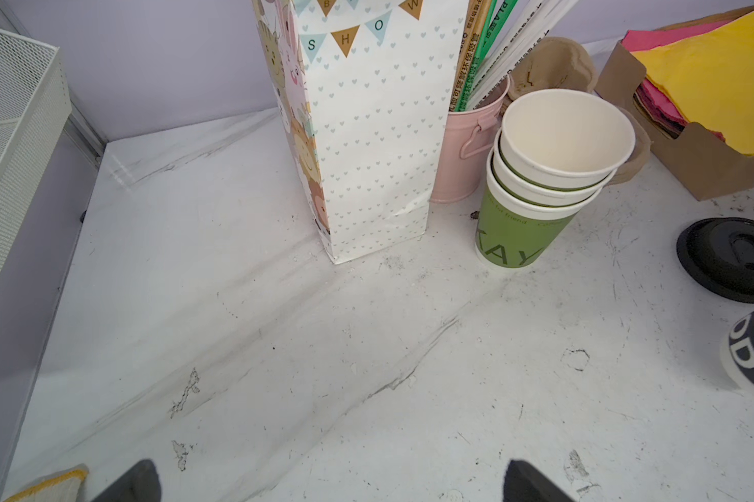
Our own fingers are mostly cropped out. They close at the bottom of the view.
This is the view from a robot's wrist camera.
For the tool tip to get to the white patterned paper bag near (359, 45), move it 0.02 m right, 0.12 m up and 0.20 m forward.
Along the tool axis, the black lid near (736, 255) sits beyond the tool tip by 0.23 m.
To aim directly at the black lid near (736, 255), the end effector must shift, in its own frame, down.
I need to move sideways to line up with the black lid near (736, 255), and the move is 0.38 m right.
